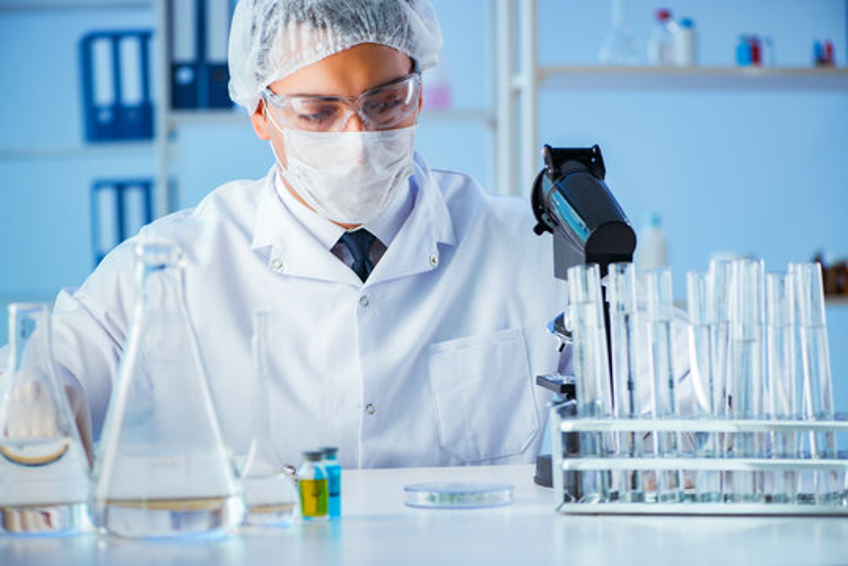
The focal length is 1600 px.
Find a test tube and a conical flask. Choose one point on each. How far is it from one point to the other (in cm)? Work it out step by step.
Test tube: pixel (748, 374), depth ≈ 140.1 cm
Conical flask: pixel (162, 423), depth ≈ 130.2 cm
Difference across the image ≈ 49.7 cm
Depth difference = 140.1 - 130.2 = 9.9 cm
Straight-line distance = sqrt(difference across the image^2 + depth difference^2) = sqrt(49.7^2 + 9.9^2) = 50.7 cm
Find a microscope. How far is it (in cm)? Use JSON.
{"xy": [576, 242], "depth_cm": 151.8}
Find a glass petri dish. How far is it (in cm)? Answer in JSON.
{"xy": [458, 494], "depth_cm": 145.1}
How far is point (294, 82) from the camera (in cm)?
202.8
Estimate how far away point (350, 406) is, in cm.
203.1
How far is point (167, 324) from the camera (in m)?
1.33
